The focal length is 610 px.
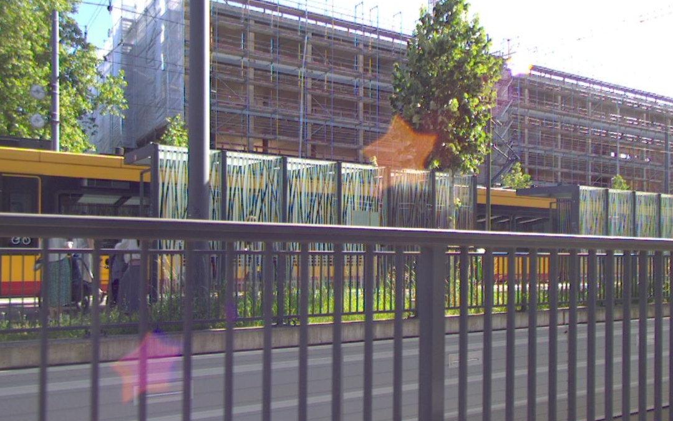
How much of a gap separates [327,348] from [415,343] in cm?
161

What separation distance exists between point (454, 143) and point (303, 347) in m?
5.16

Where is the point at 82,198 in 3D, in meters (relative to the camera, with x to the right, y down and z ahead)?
(-6.38, -0.30, 15.06)

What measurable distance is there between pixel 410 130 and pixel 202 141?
437 centimetres

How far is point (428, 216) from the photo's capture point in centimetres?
1314

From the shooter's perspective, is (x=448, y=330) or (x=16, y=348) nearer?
(x=16, y=348)

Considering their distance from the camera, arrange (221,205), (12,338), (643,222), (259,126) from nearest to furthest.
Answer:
(12,338) → (221,205) → (643,222) → (259,126)

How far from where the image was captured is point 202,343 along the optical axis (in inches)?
296

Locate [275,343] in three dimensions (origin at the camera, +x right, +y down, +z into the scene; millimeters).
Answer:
(-826, 1711, 8083)

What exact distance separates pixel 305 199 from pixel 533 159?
57958 millimetres

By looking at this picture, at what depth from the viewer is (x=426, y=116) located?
37.0ft

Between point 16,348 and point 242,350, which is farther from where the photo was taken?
point 242,350

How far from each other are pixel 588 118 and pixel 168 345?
74.5 meters

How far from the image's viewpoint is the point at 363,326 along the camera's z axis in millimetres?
8909

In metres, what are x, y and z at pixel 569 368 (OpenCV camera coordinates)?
(4.25, 2.78, 11.37)

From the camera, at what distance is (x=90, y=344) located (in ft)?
22.3

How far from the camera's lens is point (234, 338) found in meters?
7.77

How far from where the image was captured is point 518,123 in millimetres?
65922

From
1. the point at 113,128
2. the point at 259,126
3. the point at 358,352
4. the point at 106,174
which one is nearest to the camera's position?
the point at 358,352

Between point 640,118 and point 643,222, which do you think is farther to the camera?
point 640,118

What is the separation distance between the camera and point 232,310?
8316 millimetres

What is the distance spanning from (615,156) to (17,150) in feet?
244

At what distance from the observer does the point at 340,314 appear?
939 cm
